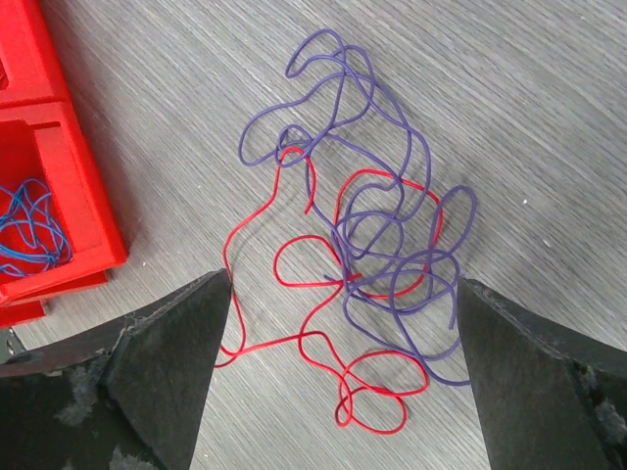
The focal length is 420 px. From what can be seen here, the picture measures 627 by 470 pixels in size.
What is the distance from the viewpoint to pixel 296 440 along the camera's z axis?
10.60 inches

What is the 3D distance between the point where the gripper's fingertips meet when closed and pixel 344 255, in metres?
0.09

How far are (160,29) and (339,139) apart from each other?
15.8 centimetres

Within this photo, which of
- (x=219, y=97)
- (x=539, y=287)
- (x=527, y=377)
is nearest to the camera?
(x=527, y=377)

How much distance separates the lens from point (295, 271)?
0.847ft

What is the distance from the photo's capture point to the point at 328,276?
247 mm

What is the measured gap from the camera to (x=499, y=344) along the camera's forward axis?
0.342 feet

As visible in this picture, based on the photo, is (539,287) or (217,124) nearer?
(539,287)

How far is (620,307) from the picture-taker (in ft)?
0.58

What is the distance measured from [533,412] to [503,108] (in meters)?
0.15

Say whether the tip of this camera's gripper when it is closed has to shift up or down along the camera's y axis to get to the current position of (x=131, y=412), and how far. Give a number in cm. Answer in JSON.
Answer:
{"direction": "down", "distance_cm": 1.8}

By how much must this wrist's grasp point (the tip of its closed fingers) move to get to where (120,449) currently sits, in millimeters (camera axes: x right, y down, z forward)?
(-47, 24, -65)

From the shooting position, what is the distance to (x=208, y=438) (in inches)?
12.05

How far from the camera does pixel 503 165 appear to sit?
19.6 cm

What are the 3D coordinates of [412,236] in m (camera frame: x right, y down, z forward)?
(0.053, 0.001, 0.221)

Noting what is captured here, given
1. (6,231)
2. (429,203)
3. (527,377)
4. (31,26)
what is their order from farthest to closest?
1. (6,231)
2. (31,26)
3. (429,203)
4. (527,377)

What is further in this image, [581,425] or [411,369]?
[411,369]

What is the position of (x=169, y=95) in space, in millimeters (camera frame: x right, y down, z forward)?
(-96, -94, 295)

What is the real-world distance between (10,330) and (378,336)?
367mm

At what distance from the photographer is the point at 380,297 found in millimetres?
227

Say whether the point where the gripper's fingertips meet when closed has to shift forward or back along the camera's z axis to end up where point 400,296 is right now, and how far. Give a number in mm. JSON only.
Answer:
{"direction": "forward", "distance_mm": 78}

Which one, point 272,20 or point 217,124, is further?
point 217,124

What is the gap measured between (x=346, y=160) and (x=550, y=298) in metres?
0.13

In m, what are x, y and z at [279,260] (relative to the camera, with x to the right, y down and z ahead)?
(-0.020, 0.016, 0.263)

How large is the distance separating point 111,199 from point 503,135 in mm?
279

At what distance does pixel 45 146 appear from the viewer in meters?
0.29

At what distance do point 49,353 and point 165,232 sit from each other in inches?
9.27
